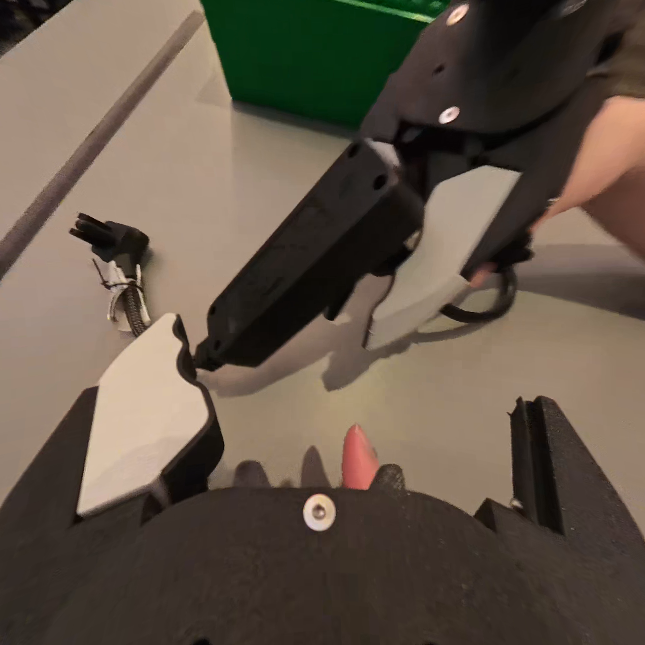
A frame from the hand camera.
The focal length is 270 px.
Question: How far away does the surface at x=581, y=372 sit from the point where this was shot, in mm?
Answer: 223 millimeters

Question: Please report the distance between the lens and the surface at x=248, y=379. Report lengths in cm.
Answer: 20.0 centimeters

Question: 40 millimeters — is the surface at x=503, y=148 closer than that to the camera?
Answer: No

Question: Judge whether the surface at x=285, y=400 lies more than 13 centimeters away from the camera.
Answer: Yes

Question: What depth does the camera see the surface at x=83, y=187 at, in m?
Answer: 0.254 meters

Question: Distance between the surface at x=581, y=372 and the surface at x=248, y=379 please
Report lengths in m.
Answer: 0.269 meters

